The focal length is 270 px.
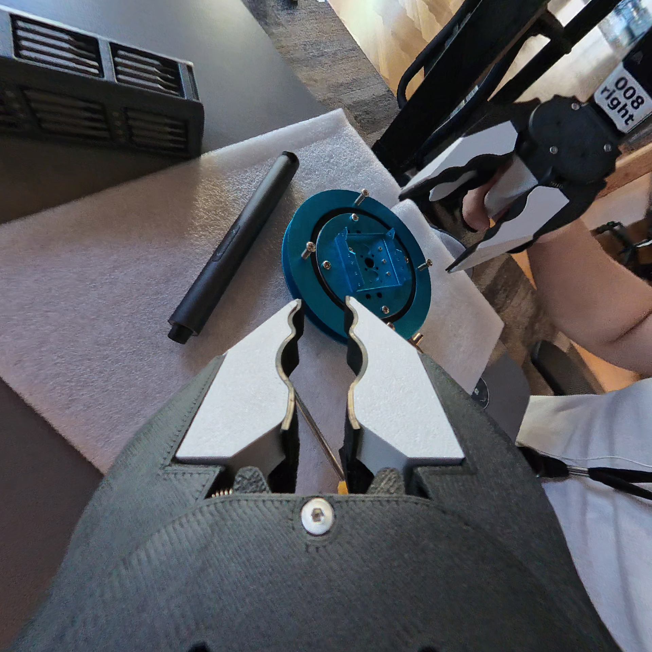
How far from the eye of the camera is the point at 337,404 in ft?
0.603

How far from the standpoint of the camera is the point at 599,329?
333 mm

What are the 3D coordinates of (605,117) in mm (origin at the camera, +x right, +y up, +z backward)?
(208, 155, -203)

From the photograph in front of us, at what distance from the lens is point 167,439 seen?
0.068 m

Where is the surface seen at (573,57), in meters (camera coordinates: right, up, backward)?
(2.984, 3.238, -3.299)

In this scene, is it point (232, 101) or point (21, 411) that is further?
point (232, 101)

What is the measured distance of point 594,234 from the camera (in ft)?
9.010

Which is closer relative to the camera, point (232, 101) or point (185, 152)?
point (185, 152)

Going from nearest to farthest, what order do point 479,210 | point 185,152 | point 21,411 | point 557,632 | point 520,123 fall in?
1. point 557,632
2. point 21,411
3. point 185,152
4. point 520,123
5. point 479,210

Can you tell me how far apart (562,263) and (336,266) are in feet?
0.957

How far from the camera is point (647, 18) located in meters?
3.647

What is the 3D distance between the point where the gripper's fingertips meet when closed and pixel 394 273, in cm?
7.4

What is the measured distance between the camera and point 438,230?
0.309m

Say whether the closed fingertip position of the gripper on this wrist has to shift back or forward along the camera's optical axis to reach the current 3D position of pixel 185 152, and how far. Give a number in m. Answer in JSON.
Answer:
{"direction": "forward", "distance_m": 0.029}

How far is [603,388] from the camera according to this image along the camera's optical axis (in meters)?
1.987

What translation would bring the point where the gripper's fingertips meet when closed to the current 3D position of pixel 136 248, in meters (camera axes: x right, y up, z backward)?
(-0.107, 0.029, -0.002)

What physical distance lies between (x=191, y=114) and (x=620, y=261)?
394.2 centimetres

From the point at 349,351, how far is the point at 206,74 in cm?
25.3

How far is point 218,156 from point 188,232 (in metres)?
0.066

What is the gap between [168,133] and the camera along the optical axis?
0.167 meters

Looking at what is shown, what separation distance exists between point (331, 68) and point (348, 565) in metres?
1.977

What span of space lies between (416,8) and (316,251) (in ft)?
10.629

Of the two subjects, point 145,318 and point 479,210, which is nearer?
point 145,318

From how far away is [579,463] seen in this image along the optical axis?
265 millimetres

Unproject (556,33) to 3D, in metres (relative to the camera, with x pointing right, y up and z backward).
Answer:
(0.472, 0.599, -0.560)

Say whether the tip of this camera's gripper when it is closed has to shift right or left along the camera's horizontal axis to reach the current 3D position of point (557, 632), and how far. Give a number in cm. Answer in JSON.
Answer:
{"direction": "right", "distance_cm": 3.3}

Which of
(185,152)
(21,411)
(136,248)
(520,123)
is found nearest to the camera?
(21,411)
